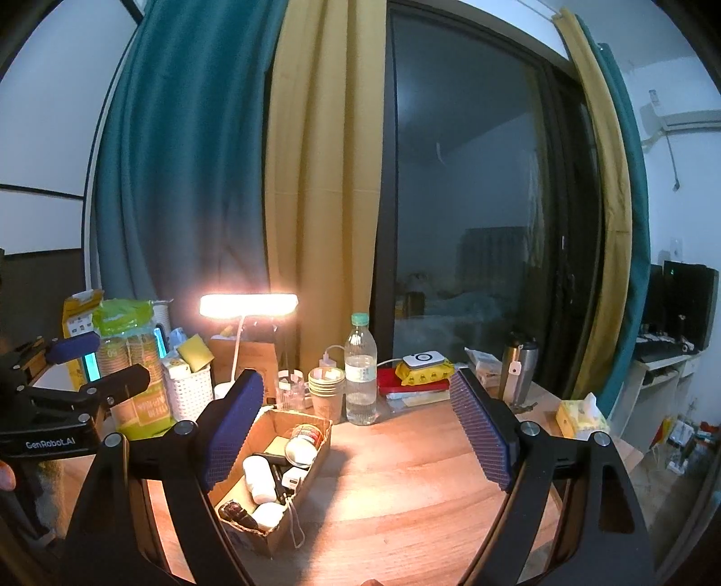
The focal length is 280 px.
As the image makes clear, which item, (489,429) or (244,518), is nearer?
(489,429)

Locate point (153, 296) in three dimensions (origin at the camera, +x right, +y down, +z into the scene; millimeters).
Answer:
(-543, 4, 603)

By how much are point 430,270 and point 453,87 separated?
76.4 centimetres

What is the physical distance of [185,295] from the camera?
62.0cm

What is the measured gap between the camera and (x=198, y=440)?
6.6 cm

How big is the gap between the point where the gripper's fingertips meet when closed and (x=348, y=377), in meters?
0.414

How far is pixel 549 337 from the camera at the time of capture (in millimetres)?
1010

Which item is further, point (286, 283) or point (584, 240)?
point (584, 240)

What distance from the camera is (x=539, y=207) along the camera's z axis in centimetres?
109.2

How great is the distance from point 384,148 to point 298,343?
574mm

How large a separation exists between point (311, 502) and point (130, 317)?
0.454 m

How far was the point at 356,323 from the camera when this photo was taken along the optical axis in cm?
51.4

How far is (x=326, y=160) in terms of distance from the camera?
1.940 ft

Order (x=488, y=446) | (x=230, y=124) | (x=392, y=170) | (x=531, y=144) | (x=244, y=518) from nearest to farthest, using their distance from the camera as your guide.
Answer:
(x=488, y=446), (x=244, y=518), (x=230, y=124), (x=392, y=170), (x=531, y=144)

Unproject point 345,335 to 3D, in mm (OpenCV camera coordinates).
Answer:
(-28, 102, 698)

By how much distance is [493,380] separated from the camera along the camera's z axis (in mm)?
646

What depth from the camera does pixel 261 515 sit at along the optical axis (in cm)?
26.3

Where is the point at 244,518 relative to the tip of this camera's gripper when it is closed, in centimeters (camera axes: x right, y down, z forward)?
(-12.9, 22.0, 9.3)

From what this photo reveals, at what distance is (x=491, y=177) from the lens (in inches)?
38.94

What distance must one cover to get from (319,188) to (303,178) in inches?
1.91

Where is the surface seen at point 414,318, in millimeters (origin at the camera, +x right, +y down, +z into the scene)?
(207, 83, 970)

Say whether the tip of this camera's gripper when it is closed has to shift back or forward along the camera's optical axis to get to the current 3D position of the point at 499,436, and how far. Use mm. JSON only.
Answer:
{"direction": "back", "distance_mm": 60}

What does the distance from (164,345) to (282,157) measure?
540 millimetres

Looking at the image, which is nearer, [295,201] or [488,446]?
[488,446]

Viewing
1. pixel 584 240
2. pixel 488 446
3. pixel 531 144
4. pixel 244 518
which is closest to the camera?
pixel 488 446

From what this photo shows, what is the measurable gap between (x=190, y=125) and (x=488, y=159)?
107.6cm

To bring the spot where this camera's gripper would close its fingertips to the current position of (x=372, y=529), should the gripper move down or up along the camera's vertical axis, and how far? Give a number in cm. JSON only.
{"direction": "down", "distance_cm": 27.9}
